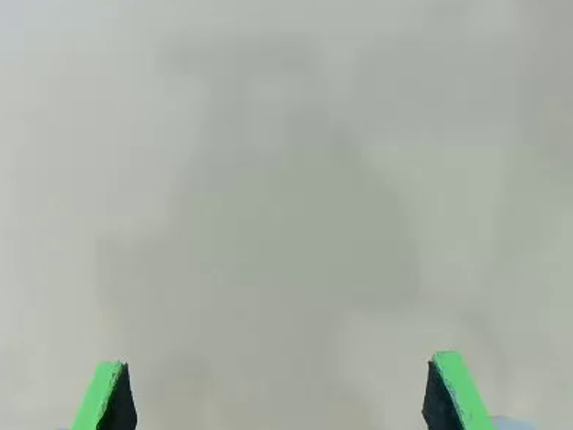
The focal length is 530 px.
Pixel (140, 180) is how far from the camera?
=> 10.6 in
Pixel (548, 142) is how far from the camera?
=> 9.8 in
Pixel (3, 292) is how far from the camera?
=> 10.6 in
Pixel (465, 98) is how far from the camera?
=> 10.1 in
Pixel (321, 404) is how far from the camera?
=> 9.6 in
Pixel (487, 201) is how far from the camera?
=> 9.8 in
